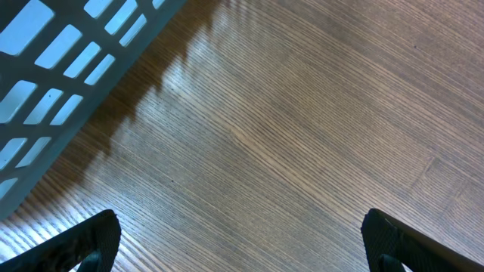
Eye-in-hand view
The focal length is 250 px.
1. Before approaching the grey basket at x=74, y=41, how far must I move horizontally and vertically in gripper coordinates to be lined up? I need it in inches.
Left 3.7 inches, then up 2.4 inches.
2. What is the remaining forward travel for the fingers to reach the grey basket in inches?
2.9 inches.
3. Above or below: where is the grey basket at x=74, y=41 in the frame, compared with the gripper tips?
Above.
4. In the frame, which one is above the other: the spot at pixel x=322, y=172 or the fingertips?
The spot at pixel x=322, y=172.
